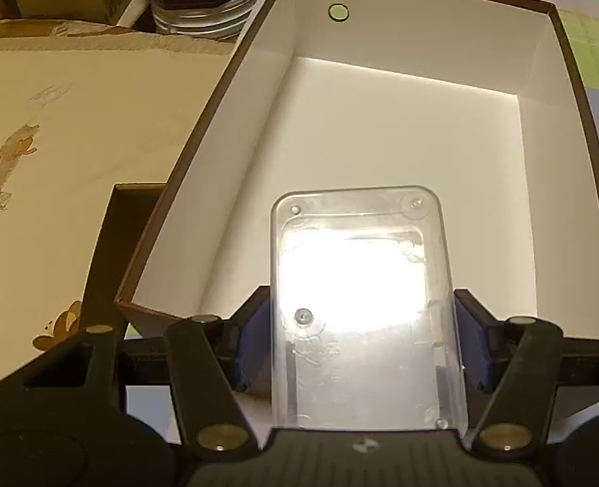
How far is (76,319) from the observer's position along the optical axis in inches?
24.13

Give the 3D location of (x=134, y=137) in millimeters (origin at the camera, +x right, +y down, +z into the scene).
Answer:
(-287, -173, 783)

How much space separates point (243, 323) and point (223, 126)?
21.7 cm

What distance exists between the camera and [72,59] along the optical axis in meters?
0.916

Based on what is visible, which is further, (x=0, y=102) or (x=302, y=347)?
(x=0, y=102)

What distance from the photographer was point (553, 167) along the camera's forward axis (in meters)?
0.323

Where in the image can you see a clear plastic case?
(365, 308)

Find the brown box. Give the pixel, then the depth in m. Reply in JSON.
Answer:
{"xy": [587, 133], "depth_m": 0.269}

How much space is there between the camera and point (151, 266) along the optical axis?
232 millimetres

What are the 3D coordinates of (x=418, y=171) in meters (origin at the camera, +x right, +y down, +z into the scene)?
(0.099, -0.059, 0.392)

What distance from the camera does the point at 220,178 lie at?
0.325 meters

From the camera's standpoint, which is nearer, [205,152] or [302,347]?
[302,347]

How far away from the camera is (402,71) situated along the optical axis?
1.480 ft

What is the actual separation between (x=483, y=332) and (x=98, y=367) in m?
0.080

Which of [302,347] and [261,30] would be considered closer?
[302,347]

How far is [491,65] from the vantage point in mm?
417

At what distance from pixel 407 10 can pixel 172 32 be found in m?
0.860

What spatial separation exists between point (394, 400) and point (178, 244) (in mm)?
179

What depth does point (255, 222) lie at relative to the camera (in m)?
0.368
